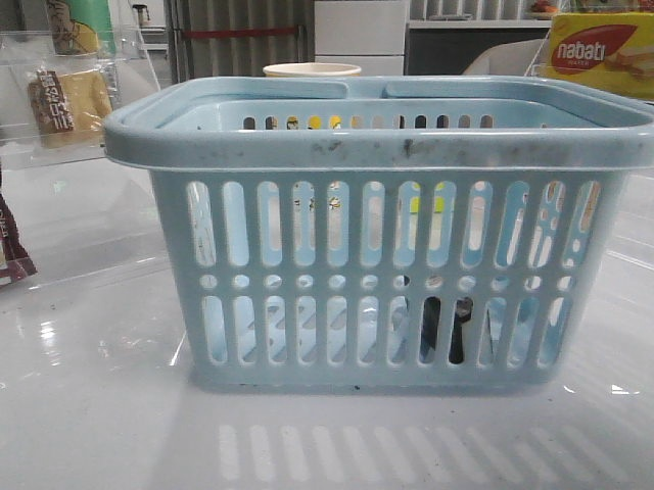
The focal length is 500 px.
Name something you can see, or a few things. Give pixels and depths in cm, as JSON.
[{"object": "dark tissue pack", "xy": [456, 349], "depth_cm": 32.7}, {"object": "packaged bread in clear wrapper", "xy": [71, 109], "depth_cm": 53.4}, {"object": "yellow nabati wafer box", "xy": [610, 52], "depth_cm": 58.9}, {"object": "grey armchair", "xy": [527, 57], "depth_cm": 166.1}, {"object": "yellow popcorn paper cup", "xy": [309, 69], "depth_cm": 68.1}, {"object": "clear acrylic display shelf", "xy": [76, 210], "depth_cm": 66.5}]
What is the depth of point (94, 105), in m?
0.552
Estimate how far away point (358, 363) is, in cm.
32.5
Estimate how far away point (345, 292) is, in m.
0.300
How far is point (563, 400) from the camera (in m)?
0.335
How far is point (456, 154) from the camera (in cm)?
24.0
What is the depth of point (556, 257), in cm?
28.8
